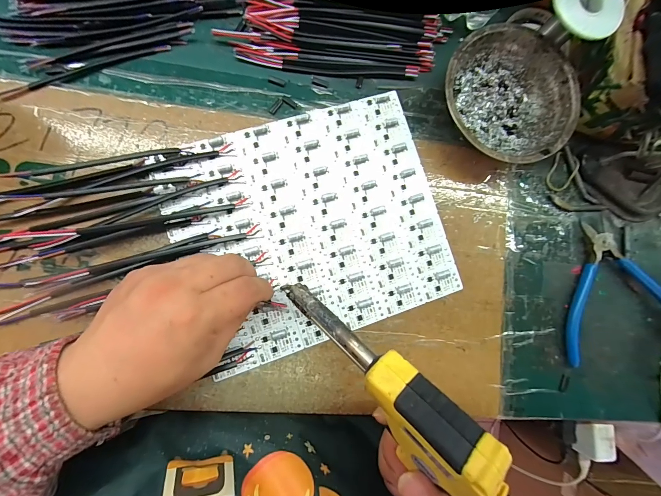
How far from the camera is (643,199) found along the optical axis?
312 millimetres

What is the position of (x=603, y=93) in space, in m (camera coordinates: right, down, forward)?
(0.252, -0.143, 0.272)

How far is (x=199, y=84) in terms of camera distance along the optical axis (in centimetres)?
27.0

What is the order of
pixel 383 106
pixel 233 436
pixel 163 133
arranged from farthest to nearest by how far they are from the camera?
pixel 383 106 > pixel 163 133 > pixel 233 436

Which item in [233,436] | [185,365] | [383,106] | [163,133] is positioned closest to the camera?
[185,365]

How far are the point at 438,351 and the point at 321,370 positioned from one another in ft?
0.370

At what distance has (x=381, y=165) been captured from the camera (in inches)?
11.12

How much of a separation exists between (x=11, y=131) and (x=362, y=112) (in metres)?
0.300

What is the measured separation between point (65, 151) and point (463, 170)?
363 mm

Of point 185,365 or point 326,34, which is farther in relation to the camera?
point 326,34

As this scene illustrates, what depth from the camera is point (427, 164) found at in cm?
28.9

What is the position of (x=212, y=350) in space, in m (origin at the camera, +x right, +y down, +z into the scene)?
(-0.079, 0.069, 0.197)

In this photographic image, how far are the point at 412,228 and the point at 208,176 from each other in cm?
19.4

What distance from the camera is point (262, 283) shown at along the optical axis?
0.710ft

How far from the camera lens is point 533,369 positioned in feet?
0.960

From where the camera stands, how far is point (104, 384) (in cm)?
16.7

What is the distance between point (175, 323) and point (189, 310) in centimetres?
1.0

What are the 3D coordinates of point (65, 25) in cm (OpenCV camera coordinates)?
(-22.8, -19.2, 25.3)

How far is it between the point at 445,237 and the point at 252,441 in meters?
0.241

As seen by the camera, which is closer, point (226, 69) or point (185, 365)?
point (185, 365)

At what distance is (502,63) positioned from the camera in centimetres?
29.6

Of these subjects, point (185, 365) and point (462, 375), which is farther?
point (462, 375)

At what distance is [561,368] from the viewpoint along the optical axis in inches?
11.56
